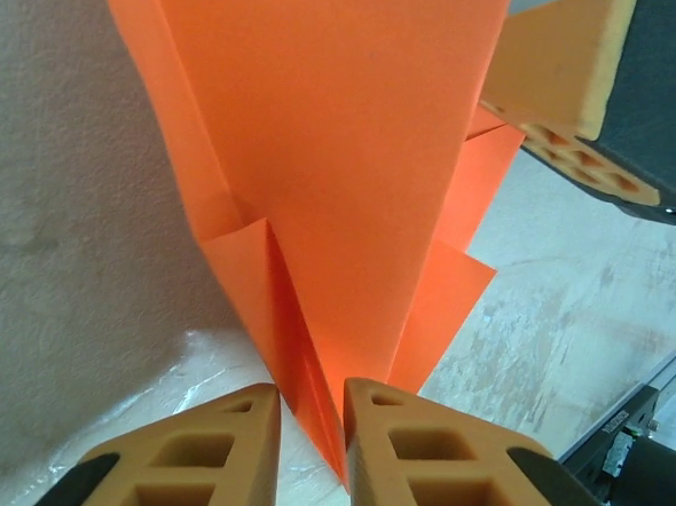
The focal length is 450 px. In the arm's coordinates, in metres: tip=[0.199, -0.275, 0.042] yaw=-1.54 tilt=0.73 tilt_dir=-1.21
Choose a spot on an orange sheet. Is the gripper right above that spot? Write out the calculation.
Orange sheet: at (315, 89)
Spot straight below the gripper: (293, 389)
Offset right in the image ≈ -0.006 m (measured in the arm's xy plane; from this camera angle, the point appears right of the landing spot)
Offset up in the image ≈ 0.061 m
Image right, in the arm's axes = (cos(yaw), sin(yaw)) = (cos(-1.54), sin(-1.54)) = (0.031, -1.000)
Image up, in the arm's axes = (-sin(yaw), cos(yaw)) = (1.000, 0.031)
Move = offset right * image right + offset up * image up = -0.006 * (0.031, -1.000) + 0.061 * (1.000, 0.031) = (0.061, 0.008) m
Goal = tip + move = (0.199, -0.275) + (0.061, 0.008) = (0.260, -0.267) m
Length of the move = sqrt(0.061^2 + 0.008^2) = 0.062 m
Lined up (within 0.02 m)? 0.062 >= 0.02, so no
